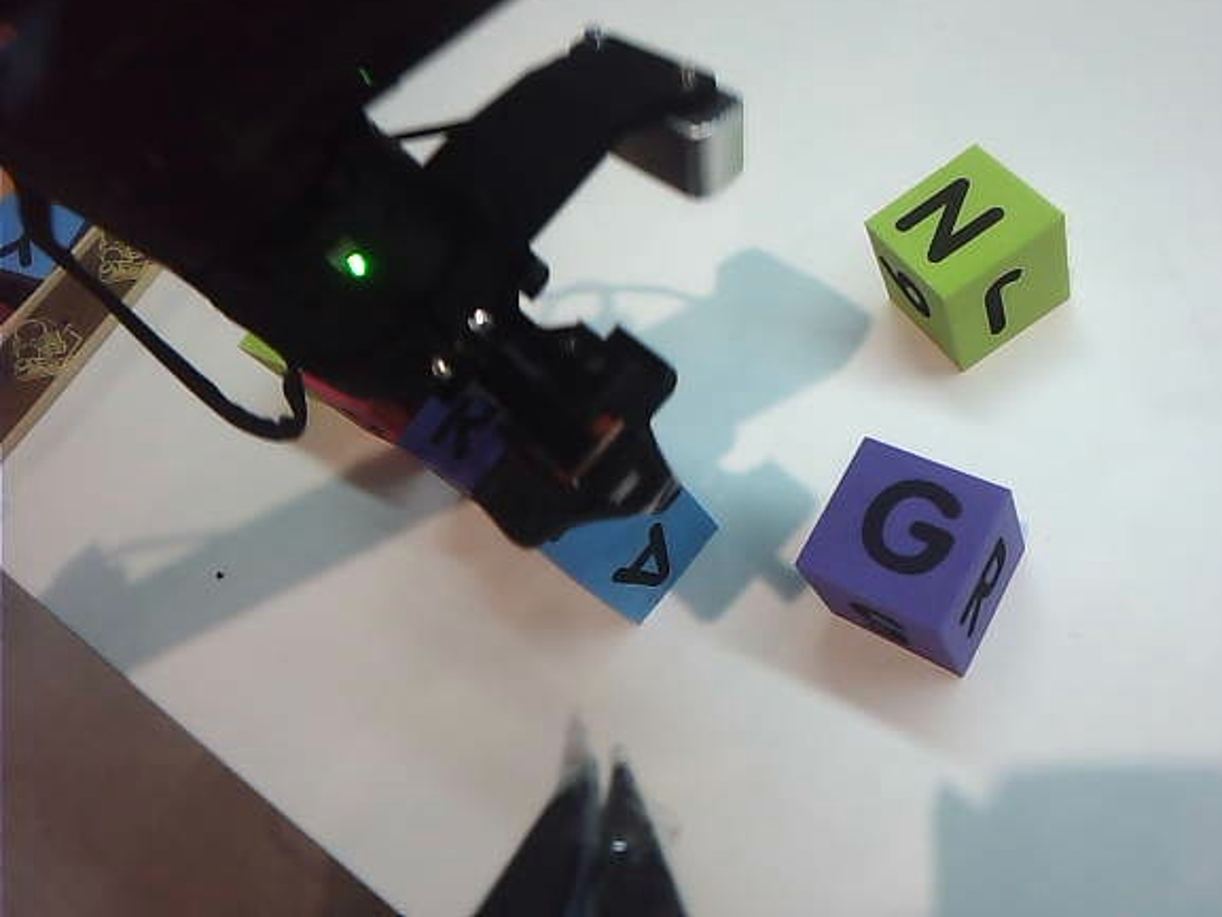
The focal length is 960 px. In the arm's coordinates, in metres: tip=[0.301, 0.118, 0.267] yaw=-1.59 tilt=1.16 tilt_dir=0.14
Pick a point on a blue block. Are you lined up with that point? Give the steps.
Blue block: pixel (634, 549)
Spot straight below the gripper: below the image
Gap right in the image ≈ -0.094 m
Gap up in the image ≈ 0.130 m
Image right, in the arm's axes = (cos(yaw), sin(yaw)) = (cos(-1.59), sin(-1.59)) = (-0.019, -1.000)
Image up, in the arm's axes = (-sin(yaw), cos(yaw)) = (1.000, -0.019)
Move = gap right · image right + gap up · image up = -0.094 · (-0.019, -1.000) + 0.130 · (1.000, -0.019) = (0.132, 0.092) m
New position = tip + move = (0.301, 0.118) + (0.132, 0.092) = (0.433, 0.210) m
Length of the move = √(0.132² + 0.092²) = 0.161 m
Lined up (within 0.02 m)? 0.161 ≥ 0.02, so no
